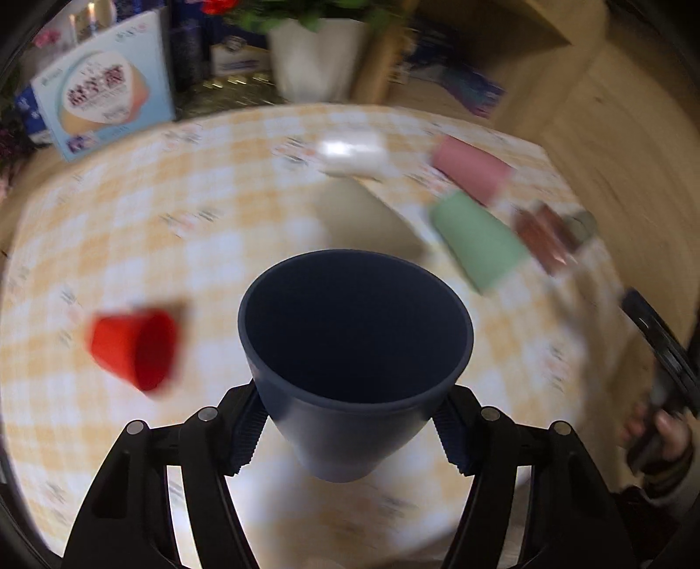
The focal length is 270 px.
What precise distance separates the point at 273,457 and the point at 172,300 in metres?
0.16

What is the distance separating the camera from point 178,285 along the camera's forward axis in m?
0.21

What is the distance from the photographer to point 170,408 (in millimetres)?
166

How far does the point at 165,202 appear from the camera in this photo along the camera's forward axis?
23.8 cm

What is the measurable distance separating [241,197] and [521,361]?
35.5cm

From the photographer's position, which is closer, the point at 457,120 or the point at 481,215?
the point at 481,215

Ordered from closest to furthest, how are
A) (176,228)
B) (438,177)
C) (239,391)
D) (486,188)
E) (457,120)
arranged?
1. (239,391)
2. (176,228)
3. (486,188)
4. (438,177)
5. (457,120)

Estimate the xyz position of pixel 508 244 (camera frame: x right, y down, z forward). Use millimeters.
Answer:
(151, -43, 219)

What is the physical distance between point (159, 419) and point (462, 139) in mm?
593

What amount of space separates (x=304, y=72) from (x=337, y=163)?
22.1 cm

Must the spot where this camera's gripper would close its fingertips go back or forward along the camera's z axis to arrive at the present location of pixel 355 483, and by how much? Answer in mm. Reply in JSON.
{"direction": "forward", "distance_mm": 43}

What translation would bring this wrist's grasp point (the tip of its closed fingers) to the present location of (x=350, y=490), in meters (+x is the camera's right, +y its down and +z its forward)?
(0.002, 0.123, 0.040)

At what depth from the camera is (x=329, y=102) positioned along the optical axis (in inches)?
15.30

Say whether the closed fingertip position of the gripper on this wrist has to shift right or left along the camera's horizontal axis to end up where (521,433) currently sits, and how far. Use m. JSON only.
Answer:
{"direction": "right", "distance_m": 0.057}

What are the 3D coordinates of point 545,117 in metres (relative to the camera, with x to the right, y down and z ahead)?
(0.528, -0.463, 0.460)

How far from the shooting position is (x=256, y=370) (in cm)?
6.5

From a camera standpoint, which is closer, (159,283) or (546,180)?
(159,283)

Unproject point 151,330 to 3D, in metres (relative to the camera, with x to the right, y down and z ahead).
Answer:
(-0.138, 0.028, 0.151)

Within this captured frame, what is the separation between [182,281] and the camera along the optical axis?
0.21 metres

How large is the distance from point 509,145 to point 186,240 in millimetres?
654

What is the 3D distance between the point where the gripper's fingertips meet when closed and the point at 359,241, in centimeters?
10.2

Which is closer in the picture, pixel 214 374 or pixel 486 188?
pixel 214 374

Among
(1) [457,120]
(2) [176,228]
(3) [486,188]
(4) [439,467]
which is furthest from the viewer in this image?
(1) [457,120]

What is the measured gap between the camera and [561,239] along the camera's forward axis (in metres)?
0.27

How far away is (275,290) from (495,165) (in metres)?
0.33

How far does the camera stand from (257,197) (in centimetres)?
26.3

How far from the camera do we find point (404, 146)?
35.4cm
